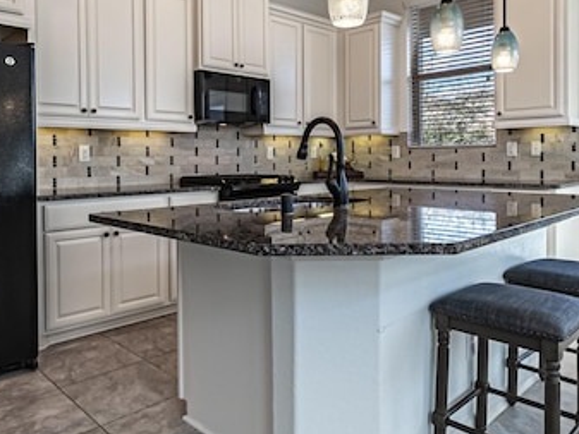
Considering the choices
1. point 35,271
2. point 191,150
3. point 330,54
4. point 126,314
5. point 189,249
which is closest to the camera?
point 189,249

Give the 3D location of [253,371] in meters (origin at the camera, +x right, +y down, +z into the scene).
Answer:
(-0.12, 0.51, 1.78)

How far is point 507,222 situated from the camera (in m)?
1.60

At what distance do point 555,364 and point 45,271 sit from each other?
2.50 meters

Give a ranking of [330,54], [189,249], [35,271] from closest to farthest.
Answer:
[189,249] < [35,271] < [330,54]

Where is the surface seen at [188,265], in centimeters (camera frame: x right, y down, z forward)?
(-39, 17, 197)

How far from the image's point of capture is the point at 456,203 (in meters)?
2.26

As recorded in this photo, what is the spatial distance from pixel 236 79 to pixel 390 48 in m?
1.63

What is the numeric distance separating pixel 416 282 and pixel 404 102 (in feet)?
10.9

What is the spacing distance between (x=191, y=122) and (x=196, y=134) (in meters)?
0.34

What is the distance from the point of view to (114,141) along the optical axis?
3.61 m

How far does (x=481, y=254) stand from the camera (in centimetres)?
207

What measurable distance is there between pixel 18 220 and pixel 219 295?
128 centimetres

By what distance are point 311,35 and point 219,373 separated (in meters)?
3.56

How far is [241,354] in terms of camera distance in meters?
1.81

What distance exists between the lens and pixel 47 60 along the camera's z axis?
9.81 feet

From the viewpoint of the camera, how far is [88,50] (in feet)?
10.3

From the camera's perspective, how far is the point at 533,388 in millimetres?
2444

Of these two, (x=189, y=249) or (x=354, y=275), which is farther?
(x=189, y=249)

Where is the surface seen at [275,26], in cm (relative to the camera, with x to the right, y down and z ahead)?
(-12, -168, 432)

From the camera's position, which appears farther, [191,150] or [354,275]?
[191,150]

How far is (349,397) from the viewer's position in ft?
5.26

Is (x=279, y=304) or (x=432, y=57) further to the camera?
(x=432, y=57)
